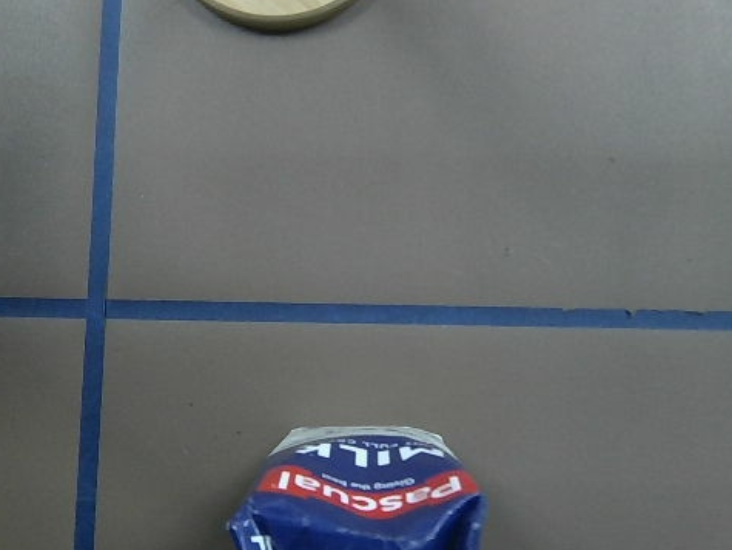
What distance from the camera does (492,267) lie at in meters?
0.36

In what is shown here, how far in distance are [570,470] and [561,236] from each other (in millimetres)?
115

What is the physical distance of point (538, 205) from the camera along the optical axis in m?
0.36

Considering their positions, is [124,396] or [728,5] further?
[728,5]

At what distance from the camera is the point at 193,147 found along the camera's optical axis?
0.36 meters

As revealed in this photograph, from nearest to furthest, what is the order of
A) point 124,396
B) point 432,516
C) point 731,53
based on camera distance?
point 432,516 < point 124,396 < point 731,53

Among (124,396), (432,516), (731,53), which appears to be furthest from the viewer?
(731,53)

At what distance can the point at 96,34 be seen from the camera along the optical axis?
371mm

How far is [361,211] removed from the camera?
0.36m

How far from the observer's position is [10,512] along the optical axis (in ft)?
1.13

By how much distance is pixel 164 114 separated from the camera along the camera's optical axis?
0.37 meters

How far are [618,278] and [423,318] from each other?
3.93 inches

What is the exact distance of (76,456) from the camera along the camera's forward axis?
1.137 feet

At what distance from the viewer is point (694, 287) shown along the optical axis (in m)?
0.36

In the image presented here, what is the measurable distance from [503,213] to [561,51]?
0.09 m

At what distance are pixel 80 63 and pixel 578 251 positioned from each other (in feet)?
0.89

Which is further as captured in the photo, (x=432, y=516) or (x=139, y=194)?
(x=139, y=194)

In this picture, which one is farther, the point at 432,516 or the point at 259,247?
the point at 259,247

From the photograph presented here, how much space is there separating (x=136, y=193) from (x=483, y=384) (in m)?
0.20

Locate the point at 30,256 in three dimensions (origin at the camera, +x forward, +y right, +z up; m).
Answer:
(0.357, -0.169, 0.009)

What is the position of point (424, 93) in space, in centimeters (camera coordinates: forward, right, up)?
(36.9, 3.0, 9.3)

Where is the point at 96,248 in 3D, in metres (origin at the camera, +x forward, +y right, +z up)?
(0.358, -0.135, 0.013)

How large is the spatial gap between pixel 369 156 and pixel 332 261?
57 millimetres
